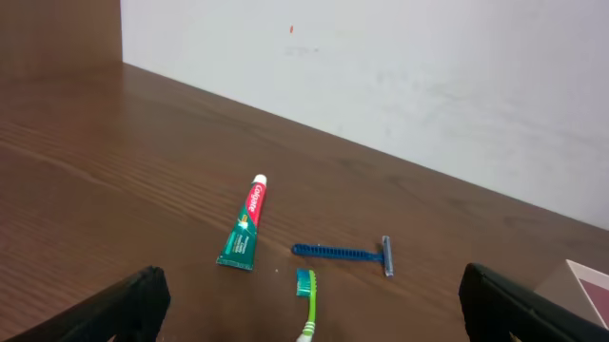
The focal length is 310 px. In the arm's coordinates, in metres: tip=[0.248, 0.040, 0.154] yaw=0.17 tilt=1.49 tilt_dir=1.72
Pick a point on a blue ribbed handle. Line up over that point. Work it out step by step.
Blue ribbed handle: pixel (301, 250)
Spot straight below the gripper: below the image
Gap right in the image ~ 0.039 m
Gap up in the image ~ 0.175 m
Image right, in the arm's axes = (cos(yaw), sin(yaw)) = (cos(0.17), sin(0.17)) = (0.986, 0.169)
Image up, in the arm's axes = (-sin(yaw), cos(yaw)) = (-0.169, 0.986)
Move = gap right * image right + gap up * image up = 0.039 * (0.986, 0.169) + 0.175 * (-0.169, 0.986) = (0.009, 0.179) m
New position = tip + move = (0.248, 0.040) + (0.009, 0.179) = (0.257, 0.219) m
Length of the move = sqrt(0.009**2 + 0.179**2) = 0.179 m
Lined up to begin with (within 0.02 m)? 0.179 >= 0.02, so no
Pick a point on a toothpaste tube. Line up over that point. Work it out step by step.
Toothpaste tube: pixel (235, 256)
Spot straight below the gripper: below the image
Gap right in the image ~ -0.026 m
Gap up in the image ~ 0.146 m
Image right, in the arm's axes = (cos(yaw), sin(yaw)) = (cos(0.17), sin(0.17)) = (0.986, 0.169)
Image up, in the arm's axes = (-sin(yaw), cos(yaw)) = (-0.169, 0.986)
Move = gap right * image right + gap up * image up = -0.026 * (0.986, 0.169) + 0.146 * (-0.169, 0.986) = (-0.050, 0.140) m
New position = tip + move = (0.248, 0.040) + (-0.050, 0.140) = (0.198, 0.180) m
Length of the move = sqrt((-0.050)**2 + 0.140**2) = 0.149 m
Lined up to begin with (within 0.02 m)? 0.149 >= 0.02, so no
